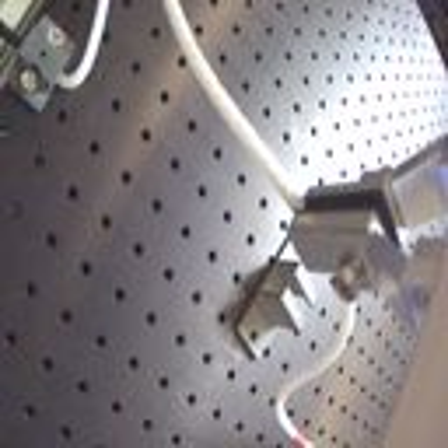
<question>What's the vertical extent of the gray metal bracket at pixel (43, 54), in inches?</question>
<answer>0.6 inches</answer>
